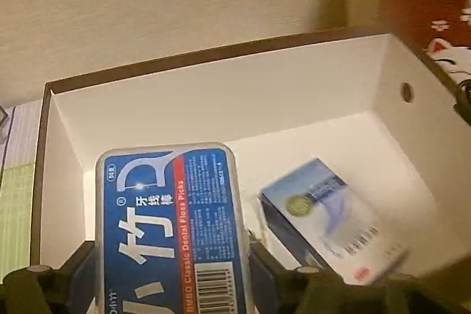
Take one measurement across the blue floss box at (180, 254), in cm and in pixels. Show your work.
Real span ≈ 5.2 cm
Endpoints: (96, 258), (249, 251)
Apparent span = √((249 - 96)² + (258 - 251)²) = 153 px
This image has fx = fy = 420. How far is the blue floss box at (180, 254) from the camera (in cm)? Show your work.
Distance = focal length · real span / apparent span = 420 · 5.2 / 153 = 14.3 cm
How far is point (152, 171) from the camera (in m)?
0.15
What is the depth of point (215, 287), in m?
0.13
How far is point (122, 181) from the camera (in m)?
0.15
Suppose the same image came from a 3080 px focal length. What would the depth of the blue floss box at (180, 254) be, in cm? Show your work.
Distance = focal length · real span / apparent span = 3080 · 5.2 / 153 = 104.7 cm
